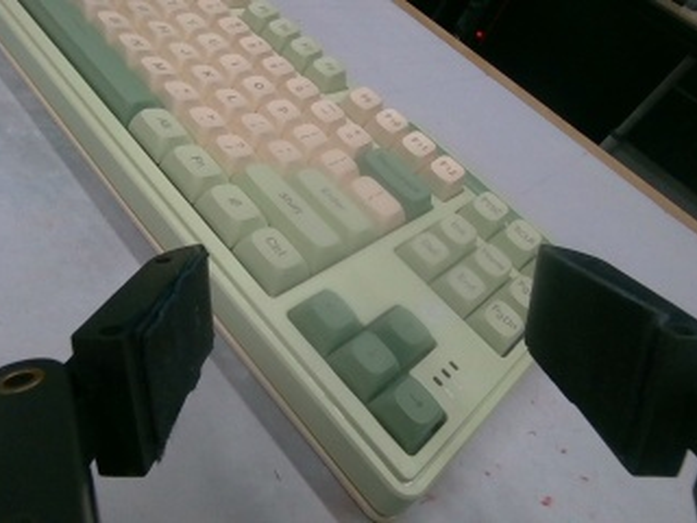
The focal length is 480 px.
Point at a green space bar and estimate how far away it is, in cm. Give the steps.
Location: (94, 59)
Opposite edges: (74, 67), (103, 41)
Size in pixels = sqrt((103 - 74)^2 + (67 - 41)^2) = 39 px
Actual size: about 1.7 cm
Distance = focal length * actual size / size in pixels = 480 * 1.7 / 39 = 20.9 cm
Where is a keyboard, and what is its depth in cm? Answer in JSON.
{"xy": [260, 160], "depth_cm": 19.1}
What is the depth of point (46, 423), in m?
0.057
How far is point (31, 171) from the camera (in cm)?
18.0
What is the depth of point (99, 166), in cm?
18.5
